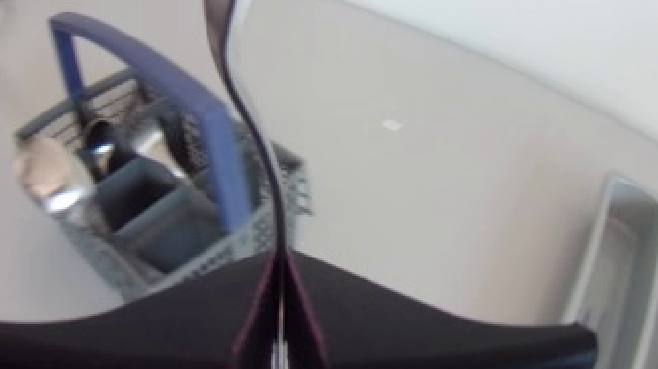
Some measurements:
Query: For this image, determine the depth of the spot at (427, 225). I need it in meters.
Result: 0.450 meters
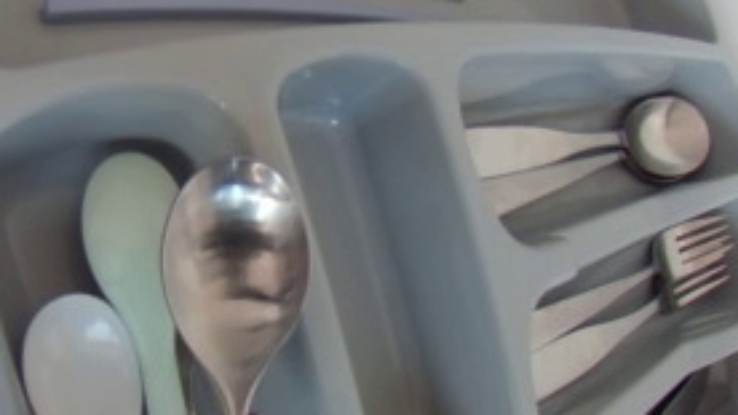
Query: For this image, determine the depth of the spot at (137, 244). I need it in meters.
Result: 0.127 meters
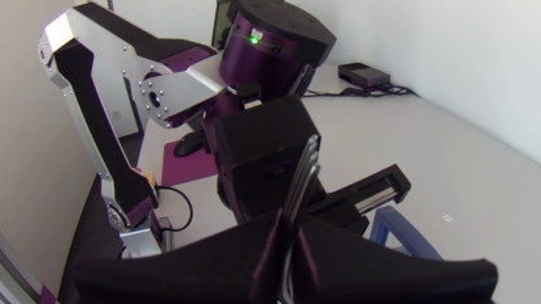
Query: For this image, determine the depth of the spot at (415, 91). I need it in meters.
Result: 1.015 meters
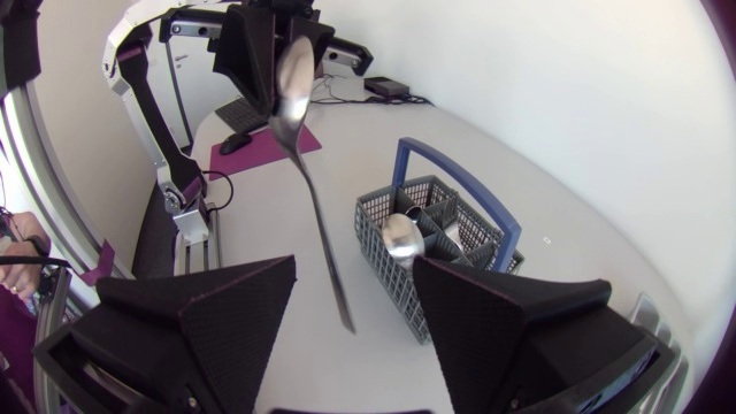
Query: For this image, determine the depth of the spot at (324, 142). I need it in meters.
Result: 0.807 meters
